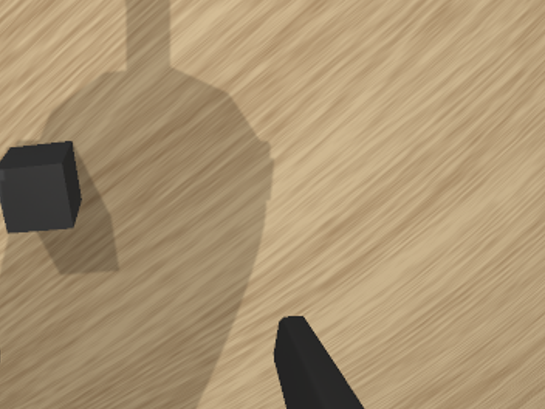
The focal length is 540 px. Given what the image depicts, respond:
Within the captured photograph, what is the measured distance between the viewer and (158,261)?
0.816 ft

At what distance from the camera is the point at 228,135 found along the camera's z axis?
230mm

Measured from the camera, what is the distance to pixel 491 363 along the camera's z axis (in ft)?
1.08

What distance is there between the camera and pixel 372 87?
23.5cm

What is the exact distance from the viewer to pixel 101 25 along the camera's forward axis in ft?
0.65

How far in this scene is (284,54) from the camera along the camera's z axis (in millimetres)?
220

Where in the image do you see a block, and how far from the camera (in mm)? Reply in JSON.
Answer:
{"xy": [39, 188], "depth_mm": 193}
